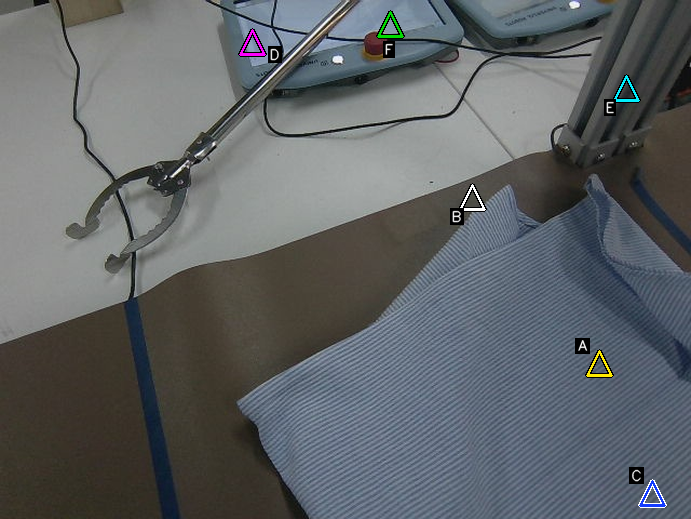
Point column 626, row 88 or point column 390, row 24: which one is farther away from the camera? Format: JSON {"result": "point column 390, row 24"}
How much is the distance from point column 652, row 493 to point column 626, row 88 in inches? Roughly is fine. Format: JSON {"result_in": 10}
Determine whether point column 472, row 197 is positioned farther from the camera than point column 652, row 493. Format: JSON {"result": true}
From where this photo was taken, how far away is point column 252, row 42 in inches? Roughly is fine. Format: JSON {"result_in": 26}
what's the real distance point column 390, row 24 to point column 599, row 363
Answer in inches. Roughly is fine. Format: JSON {"result_in": 20}
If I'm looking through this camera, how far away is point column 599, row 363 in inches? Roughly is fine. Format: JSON {"result_in": 13}
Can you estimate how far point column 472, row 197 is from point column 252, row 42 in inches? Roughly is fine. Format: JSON {"result_in": 16}
